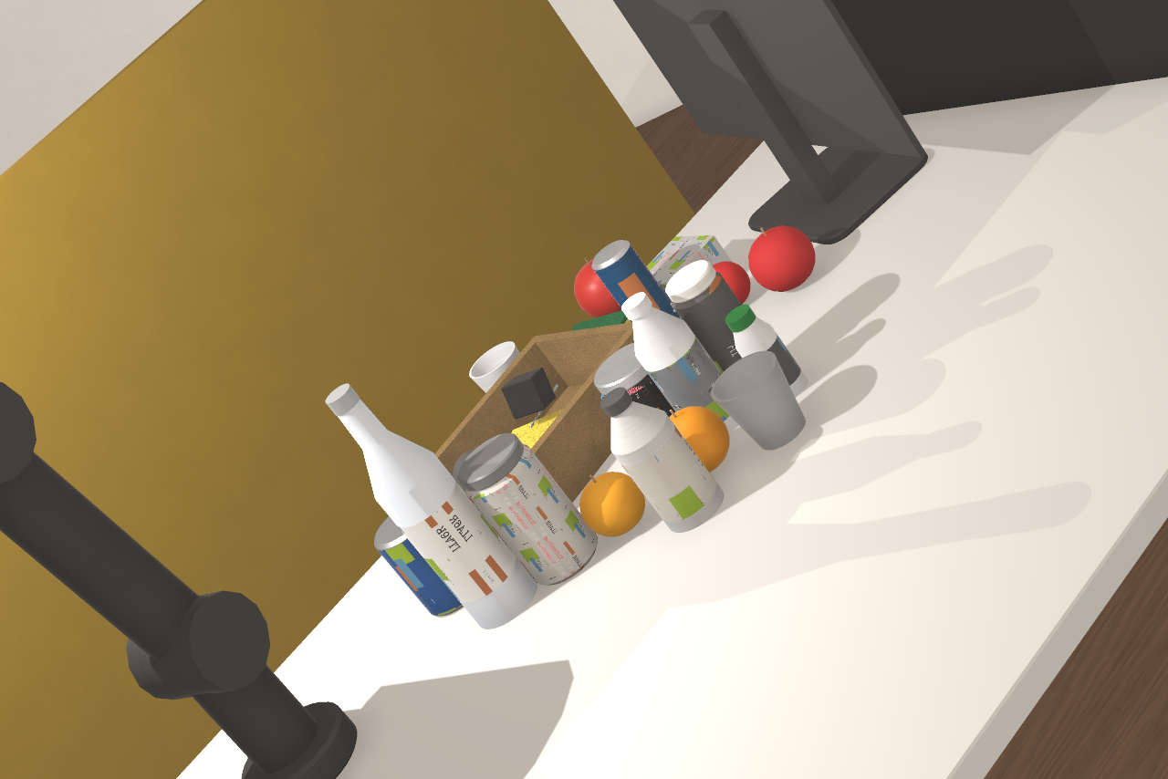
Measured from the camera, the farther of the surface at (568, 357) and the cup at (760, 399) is the surface at (568, 357).
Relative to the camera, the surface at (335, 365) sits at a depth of 9.0 ft.
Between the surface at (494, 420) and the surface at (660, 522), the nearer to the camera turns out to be the surface at (660, 522).
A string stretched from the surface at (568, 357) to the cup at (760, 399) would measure 1.5 ft.
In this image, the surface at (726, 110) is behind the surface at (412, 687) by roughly 1.4 ft.
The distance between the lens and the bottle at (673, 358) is 7.0 ft.
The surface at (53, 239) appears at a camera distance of 8.3 ft.
